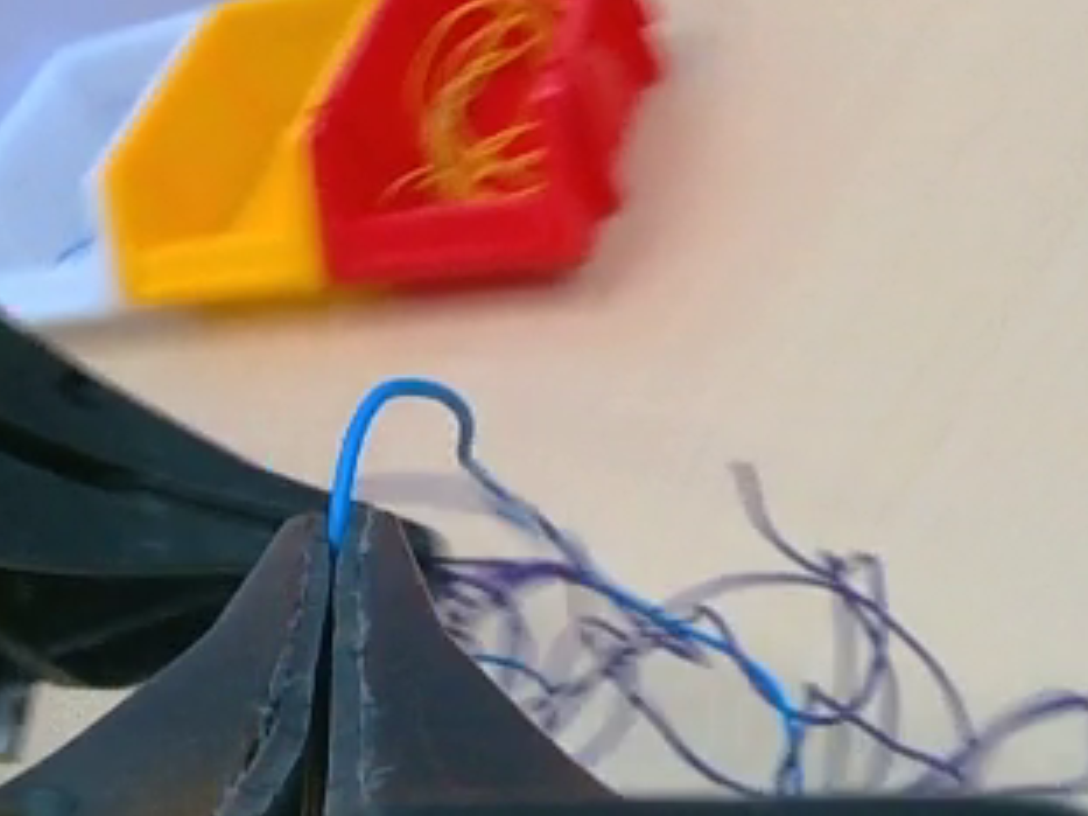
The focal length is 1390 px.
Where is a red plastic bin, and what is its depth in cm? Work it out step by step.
Position in the image: (481, 99)
Edges: (317, 120), (654, 78)
Span in pixels = sqrt((654 - 317)**2 + (120 - 78)**2) = 340 px
Physical span ~ 15.8 cm
Depth = focal length * physical span / span in pixels = 1390 * 15.8 / 340 = 64.6 cm
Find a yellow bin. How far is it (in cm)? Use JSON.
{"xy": [211, 176], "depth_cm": 71.9}
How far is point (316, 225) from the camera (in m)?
0.597
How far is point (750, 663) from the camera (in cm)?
41.2
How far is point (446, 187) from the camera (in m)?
0.639
